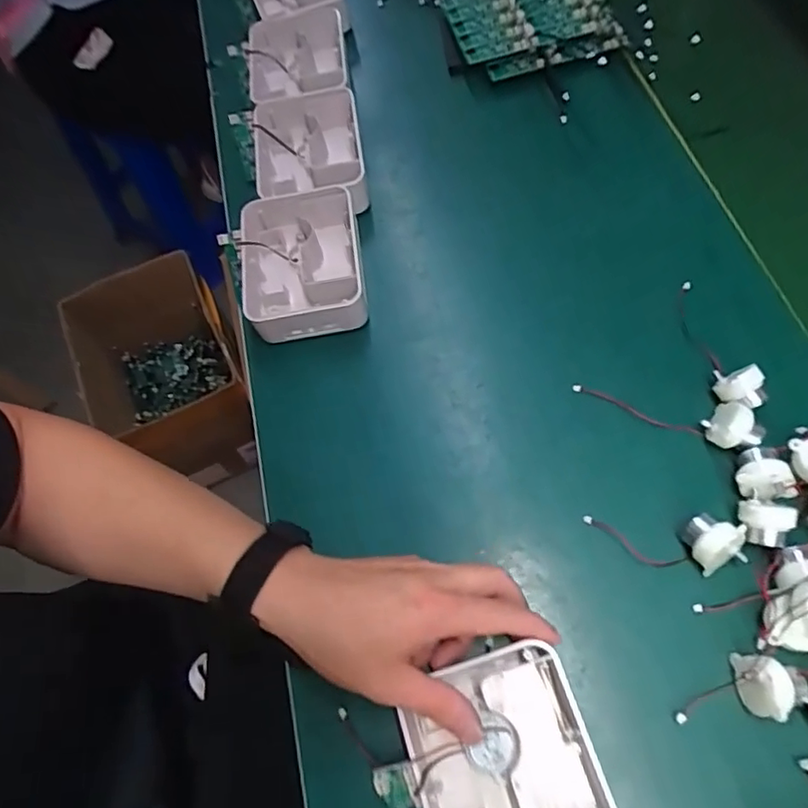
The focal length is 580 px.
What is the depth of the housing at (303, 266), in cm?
50.9
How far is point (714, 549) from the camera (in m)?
0.366
